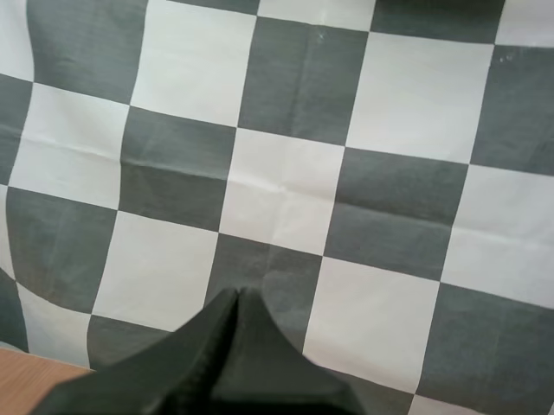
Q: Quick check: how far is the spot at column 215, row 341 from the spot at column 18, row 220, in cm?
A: About 55.6 cm apart.
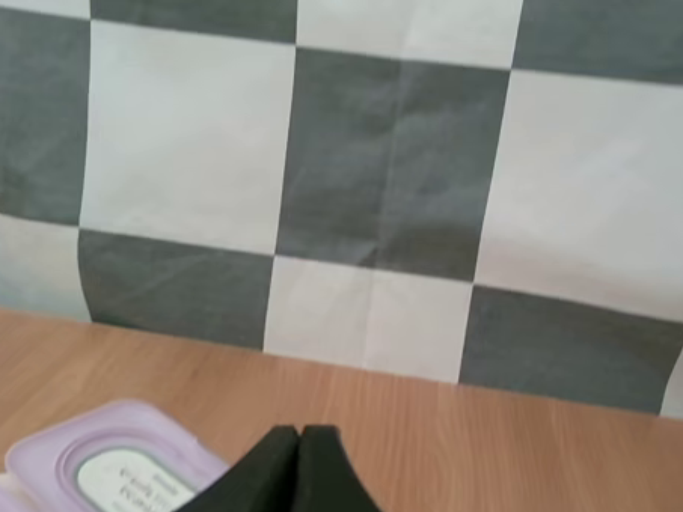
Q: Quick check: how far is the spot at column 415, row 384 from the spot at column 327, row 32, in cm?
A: About 26.5 cm apart.
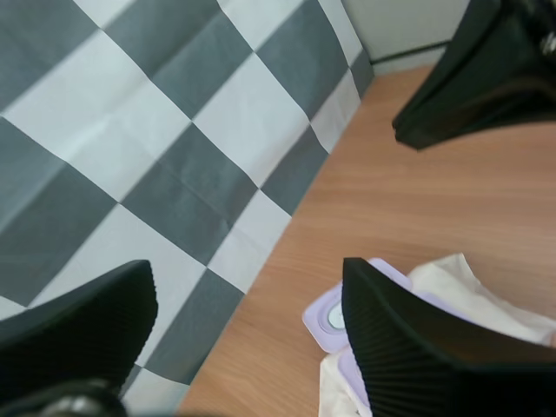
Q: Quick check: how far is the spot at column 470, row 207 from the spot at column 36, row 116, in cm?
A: About 53.0 cm apart.
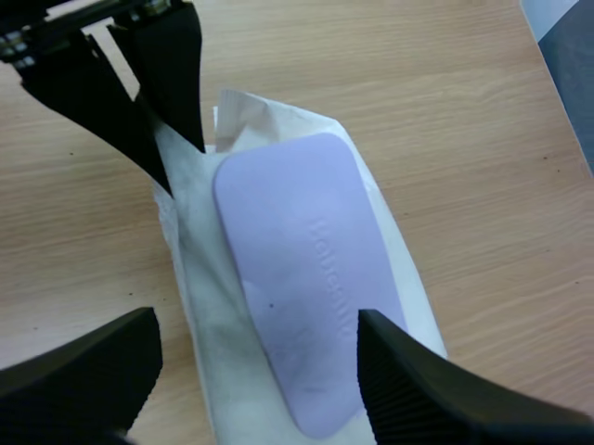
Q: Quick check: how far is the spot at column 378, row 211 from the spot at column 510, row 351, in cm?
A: About 17.1 cm apart.
